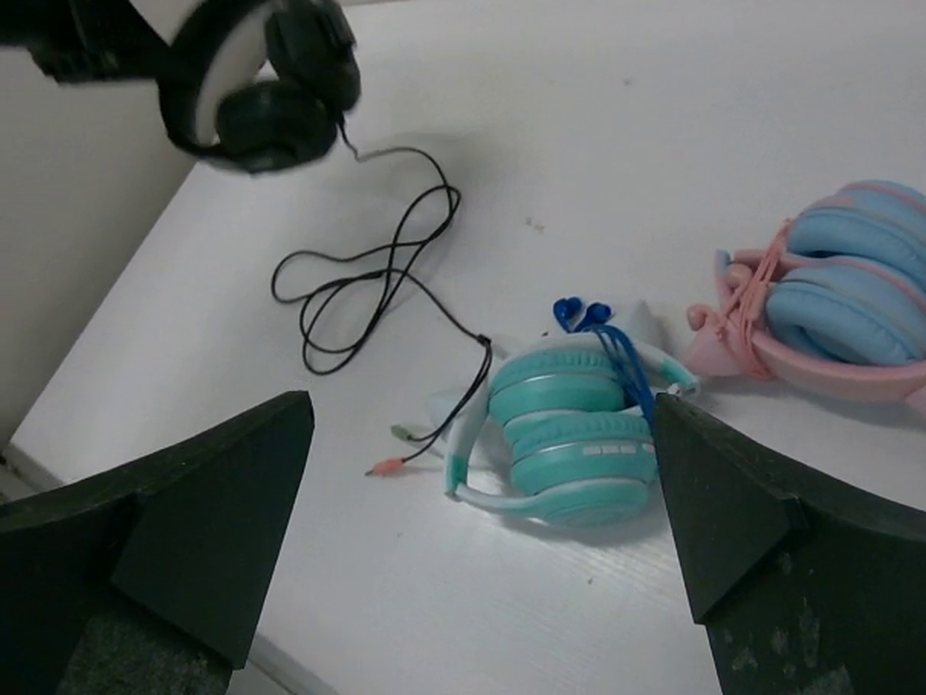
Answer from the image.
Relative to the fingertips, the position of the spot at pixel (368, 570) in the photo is lower.
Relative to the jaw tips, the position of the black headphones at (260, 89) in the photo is higher.
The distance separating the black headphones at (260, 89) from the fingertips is 36.7 cm.
